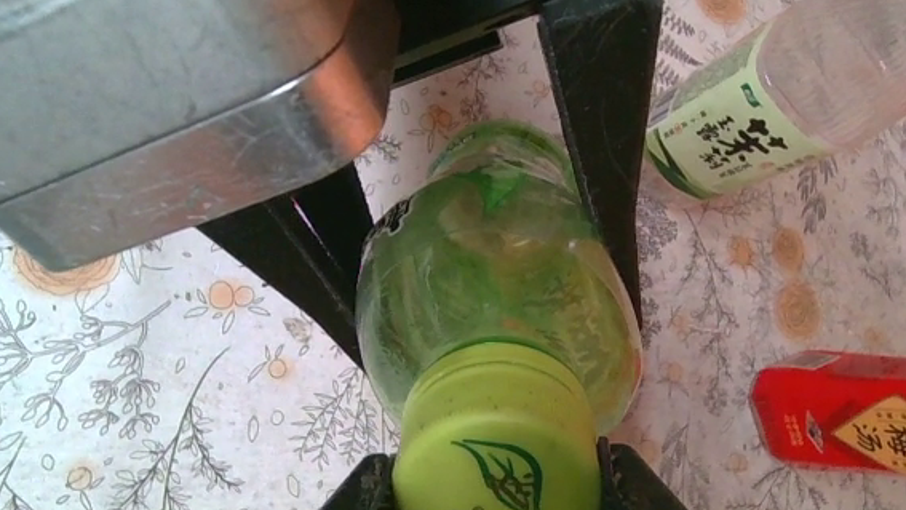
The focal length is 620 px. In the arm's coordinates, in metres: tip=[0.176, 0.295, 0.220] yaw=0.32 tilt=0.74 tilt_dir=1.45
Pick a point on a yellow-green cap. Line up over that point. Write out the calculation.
Yellow-green cap: pixel (494, 498)
Going straight down, the gripper lands at: (493, 479)
Offset right in the image: about -0.004 m
Offset up in the image: about -0.001 m
Image right, in the arm's axes = (cos(yaw), sin(yaw)) = (cos(0.32), sin(0.32)) = (0.949, 0.315)
Image up, in the arm's axes = (-sin(yaw), cos(yaw)) = (-0.315, 0.949)
Move = offset right * image right + offset up * image up = -0.004 * (0.949, 0.315) + (-0.001) * (-0.315, 0.949) = (-0.003, -0.002) m
Target = tip + move = (0.176, 0.295) + (-0.003, -0.002) = (0.173, 0.293) m
Length of the move = sqrt((-0.003)^2 + (-0.002)^2) = 0.004 m
Already lined up (within 0.02 m)? 0.004 < 0.02, so yes
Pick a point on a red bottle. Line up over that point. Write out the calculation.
Red bottle: pixel (878, 418)
Going straight down, the gripper lands at: (493, 479)
Offset right in the image: about 0.247 m
Offset up in the image: about -0.005 m, ignoring height (the point only appears above the landing spot because of the viewpoint)
Image right, in the arm's axes = (cos(yaw), sin(yaw)) = (cos(0.32), sin(0.32)) = (0.949, 0.315)
Image up, in the arm's axes = (-sin(yaw), cos(yaw)) = (-0.315, 0.949)
Move = offset right * image right + offset up * image up = 0.247 * (0.949, 0.315) + (-0.005) * (-0.315, 0.949) = (0.236, 0.073) m
Target = tip + move = (0.176, 0.295) + (0.236, 0.073) = (0.412, 0.368) m
Length of the move = sqrt(0.236^2 + 0.073^2) = 0.247 m
Already lined up (within 0.02 m)? 0.247 >= 0.02, so no
